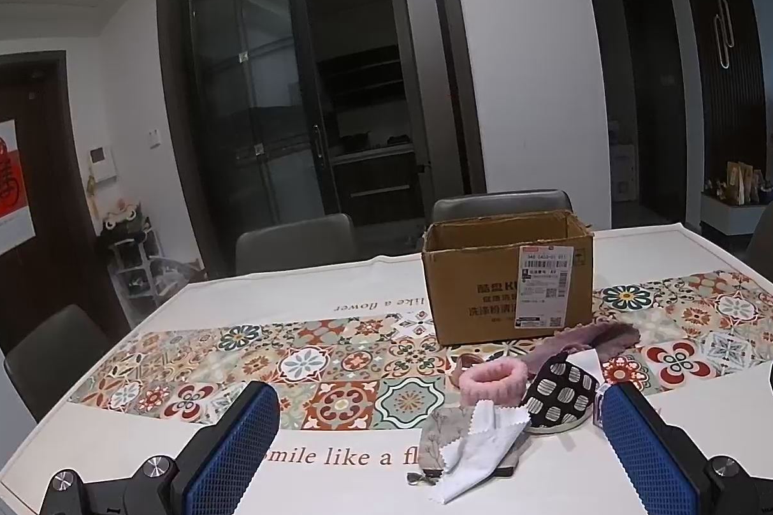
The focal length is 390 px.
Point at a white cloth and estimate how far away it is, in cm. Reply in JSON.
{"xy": [471, 456], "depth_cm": 35.6}
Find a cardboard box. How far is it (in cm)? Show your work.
Location: (478, 283)
Edges: (426, 285), (592, 268)
Apparent size = √((592 - 426)² + (285 - 268)²) = 167 px
Physical size ≈ 22.9 cm
Depth = focal length × physical size / apparent size = 390 × 22.9 / 167 = 53.5 cm
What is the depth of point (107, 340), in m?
1.595
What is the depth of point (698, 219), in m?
2.484
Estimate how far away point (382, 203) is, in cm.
365.5
